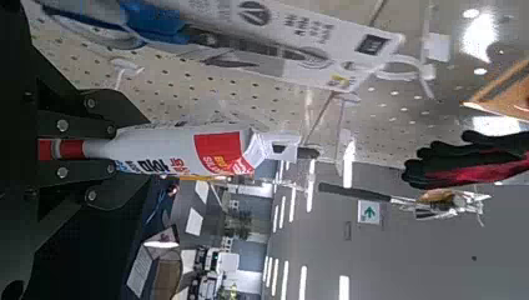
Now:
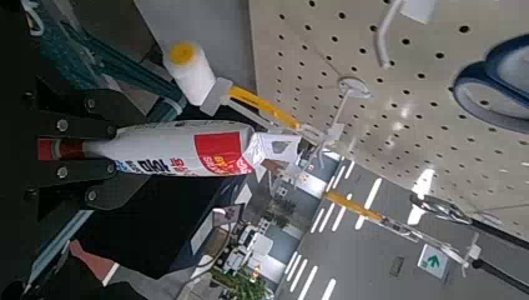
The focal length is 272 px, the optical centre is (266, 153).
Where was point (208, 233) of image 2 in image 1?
[149, 269]
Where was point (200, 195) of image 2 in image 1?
[125, 234]
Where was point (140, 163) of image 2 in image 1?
on the gripper
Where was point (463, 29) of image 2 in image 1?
out of view
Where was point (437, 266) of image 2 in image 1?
[373, 215]
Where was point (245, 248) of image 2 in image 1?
[214, 272]
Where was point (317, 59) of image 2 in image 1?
[79, 51]
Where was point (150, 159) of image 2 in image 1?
on the gripper
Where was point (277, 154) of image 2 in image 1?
on the gripper
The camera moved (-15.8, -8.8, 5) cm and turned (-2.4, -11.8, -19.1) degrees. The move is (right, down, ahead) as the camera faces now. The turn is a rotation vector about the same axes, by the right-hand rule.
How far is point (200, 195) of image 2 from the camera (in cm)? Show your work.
In image 1: (125, 234)
Lens distortion: small
Without the rotation = (125, 234) rotated by (2.4, 11.8, 19.1) degrees = (175, 179)
Disparity in x = 175 - 200 = -25 px
Pixels from centre = 175 - 266 = -91 px
Depth = (focal length × move right - pixels from centre × move ahead) / disparity = (272 × (-15.8) - (-91) × 5) / (-25) = (-4297.6 - (-455)) / (-25) = -3842.6 / (-25) = 153.7 cm
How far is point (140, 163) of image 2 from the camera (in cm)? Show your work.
In image 1: it moves with the camera, so can't triangulate
Depth by eye ≈ 11.1 cm
